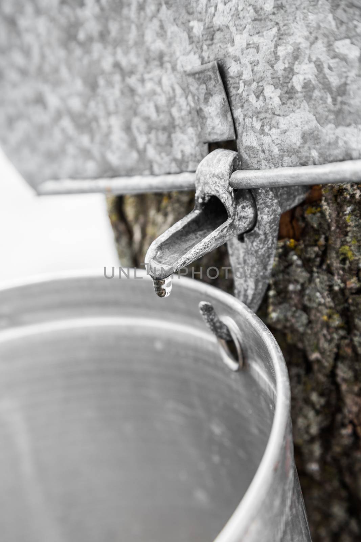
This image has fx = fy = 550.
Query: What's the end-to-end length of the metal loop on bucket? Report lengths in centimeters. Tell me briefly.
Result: I'd guess 2.3cm.
